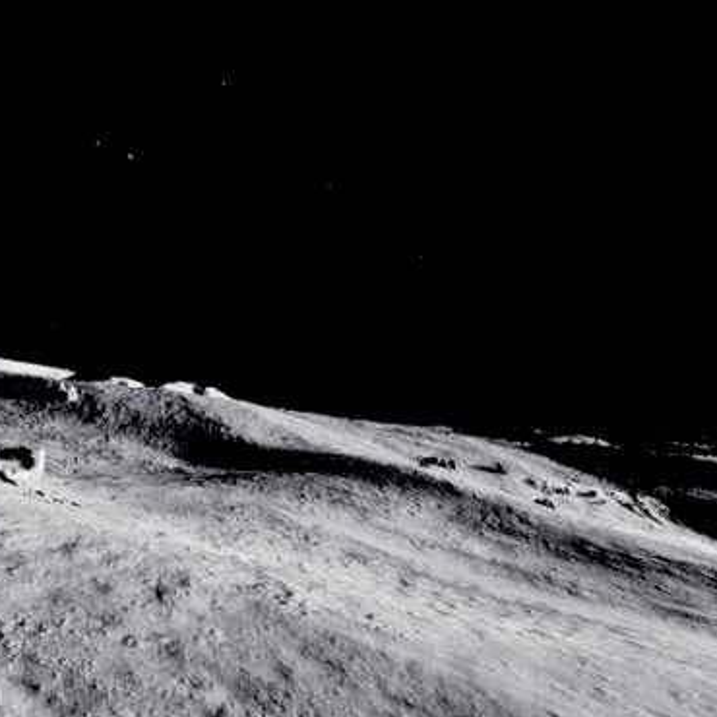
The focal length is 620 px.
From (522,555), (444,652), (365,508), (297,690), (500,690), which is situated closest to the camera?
(297,690)

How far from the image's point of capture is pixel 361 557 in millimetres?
37767

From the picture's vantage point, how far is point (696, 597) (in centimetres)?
5156

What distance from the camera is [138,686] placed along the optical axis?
910 cm

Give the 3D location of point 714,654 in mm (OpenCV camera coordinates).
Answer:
(14427, 12204, 28811)

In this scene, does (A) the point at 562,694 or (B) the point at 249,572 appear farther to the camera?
(B) the point at 249,572

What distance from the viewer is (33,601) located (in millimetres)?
10752

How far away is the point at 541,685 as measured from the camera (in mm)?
13393

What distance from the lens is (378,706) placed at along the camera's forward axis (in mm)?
10441

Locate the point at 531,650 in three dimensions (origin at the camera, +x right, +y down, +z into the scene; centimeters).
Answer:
(412, 721, 1660)

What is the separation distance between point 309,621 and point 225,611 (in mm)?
1770

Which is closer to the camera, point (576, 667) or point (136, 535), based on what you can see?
point (576, 667)

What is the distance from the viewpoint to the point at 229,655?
1090 cm

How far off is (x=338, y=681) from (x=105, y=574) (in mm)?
5536

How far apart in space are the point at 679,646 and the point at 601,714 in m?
19.8

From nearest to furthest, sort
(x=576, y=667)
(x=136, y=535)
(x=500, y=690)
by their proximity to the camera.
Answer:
(x=500, y=690) < (x=576, y=667) < (x=136, y=535)

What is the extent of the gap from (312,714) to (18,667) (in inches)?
173

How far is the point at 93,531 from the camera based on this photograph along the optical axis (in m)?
16.1

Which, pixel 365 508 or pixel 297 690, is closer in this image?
pixel 297 690

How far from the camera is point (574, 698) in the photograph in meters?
13.0

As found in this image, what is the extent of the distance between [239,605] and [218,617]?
2.99 feet

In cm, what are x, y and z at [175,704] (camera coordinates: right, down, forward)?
(-269, 493, 893)

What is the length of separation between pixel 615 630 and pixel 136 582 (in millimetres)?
24842
